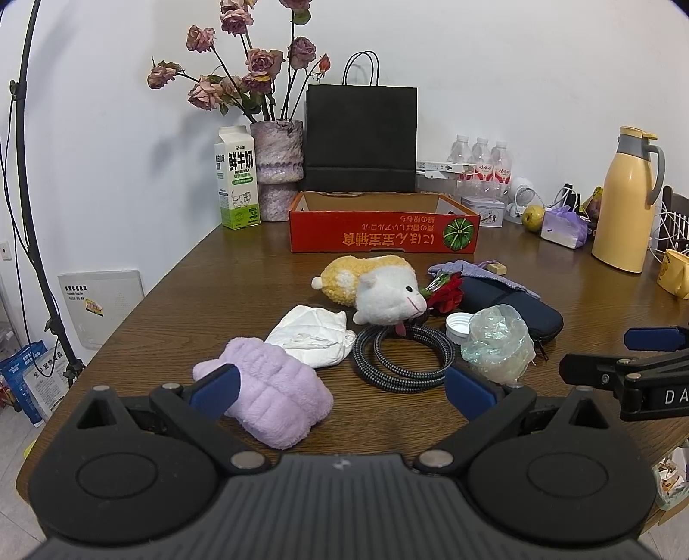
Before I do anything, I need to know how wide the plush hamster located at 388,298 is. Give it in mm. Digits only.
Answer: 58
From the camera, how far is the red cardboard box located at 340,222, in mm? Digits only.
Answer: 508
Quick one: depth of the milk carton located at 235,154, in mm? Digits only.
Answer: 620
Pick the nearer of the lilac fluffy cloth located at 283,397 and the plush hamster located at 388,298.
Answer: lilac fluffy cloth
